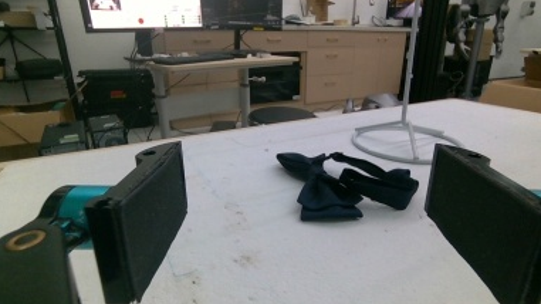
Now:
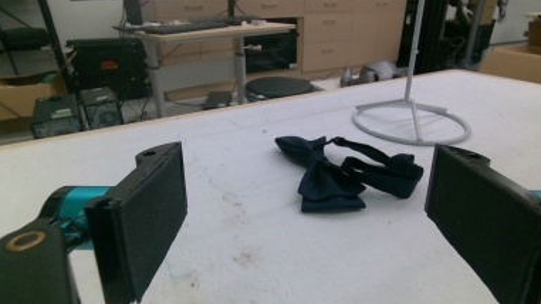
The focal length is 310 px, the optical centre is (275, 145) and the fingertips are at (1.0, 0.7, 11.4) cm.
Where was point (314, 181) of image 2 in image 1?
[313, 192]
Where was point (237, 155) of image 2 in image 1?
[240, 170]
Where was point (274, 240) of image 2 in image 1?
[274, 245]
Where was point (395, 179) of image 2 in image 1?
[392, 190]
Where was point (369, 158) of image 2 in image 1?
[367, 173]
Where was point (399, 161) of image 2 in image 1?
[396, 175]
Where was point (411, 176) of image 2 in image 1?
[407, 188]
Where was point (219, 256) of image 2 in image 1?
[220, 258]
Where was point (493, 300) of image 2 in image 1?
[492, 299]
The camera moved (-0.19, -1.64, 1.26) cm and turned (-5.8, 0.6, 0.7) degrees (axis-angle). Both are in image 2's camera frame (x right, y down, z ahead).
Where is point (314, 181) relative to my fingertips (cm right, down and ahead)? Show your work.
Same point in image 1: (313, 192)
Lens distortion: small
Corrected for the turn = (313, 192) rotated by (5.8, -0.6, -0.7) degrees = (310, 160)
Disparity in y = 160 - 181 = -21 px
Pixels from centre = 160 - 145 = 15 px
Depth = (focal length · move down - pixels from centre · move ahead) / disparity = (310 · (-1.64) - 15 · 1.26) / (-21) = (-508.4 - 18.9) / (-21) = -527.3 / (-21) = 25.1 cm
Right of the camera = (x - centre x) · depth / focal length = (314 - 275) · 25.1 / 310 = 3.2 cm
Down from the camera = (y - centre y) · depth / focal length = (181 - 145) · 25.1 / 310 = 2.9 cm
From the fingertips = (right, down, depth) - fingertips = (3.2, 2.9, 25.1) - (1.0, 0.7, 11.4) = (2.2, 2.2, 13.7) cm
Would closing now pinch that exact spot? no
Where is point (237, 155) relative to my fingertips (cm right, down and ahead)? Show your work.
Same point in image 1: (240, 170)
Lens distortion: small
Corrected for the turn = (240, 170) rotated by (5.8, -0.6, -0.7) degrees = (237, 139)
Disparity in y = 139 - 155 = -16 px
Pixels from centre = 139 - 145 = -6 px
Depth = (focal length · move down - pixels from centre · move ahead) / disparity = (310 · (-1.64) - (-6) · 1.26) / (-16) = (-508.4 - (-7.56)) / (-16) = -500.84 / (-16) = 31.3 cm
Right of the camera = (x - centre x) · depth / focal length = (237 - 275) · 31.3 / 310 = -3.8 cm
Down from the camera = (y - centre y) · depth / focal length = (155 - 145) · 31.3 / 310 = 1.0 cm
From the fingertips = (right, down, depth) - fingertips = (-3.8, 1.0, 31.3) - (1.0, 0.7, 11.4) = (-4.8, 0.3, 19.9) cm
Would closing now pinch that exact spot? no
